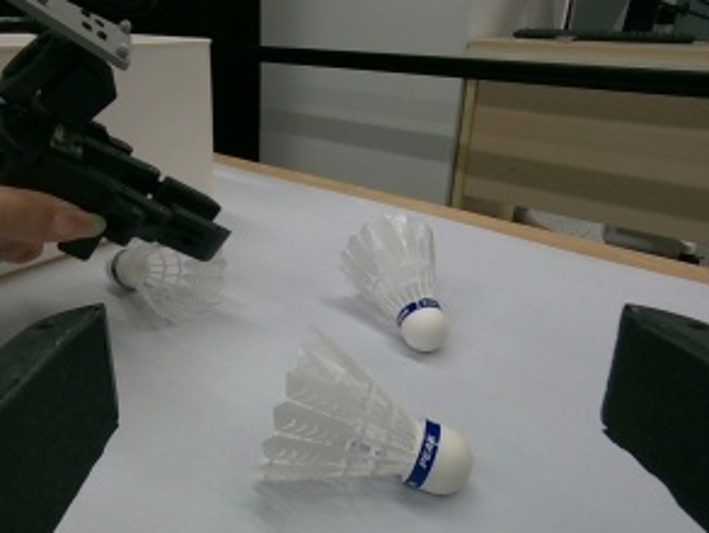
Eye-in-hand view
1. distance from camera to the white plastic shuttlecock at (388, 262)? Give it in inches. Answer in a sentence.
The range from the camera to the white plastic shuttlecock at (388, 262) is 12.1 in.
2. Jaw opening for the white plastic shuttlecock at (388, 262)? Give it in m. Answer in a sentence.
The breadth of the white plastic shuttlecock at (388, 262) is about 0.046 m.
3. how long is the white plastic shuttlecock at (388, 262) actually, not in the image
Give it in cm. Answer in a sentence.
The actual length of the white plastic shuttlecock at (388, 262) is close to 7.0 cm.
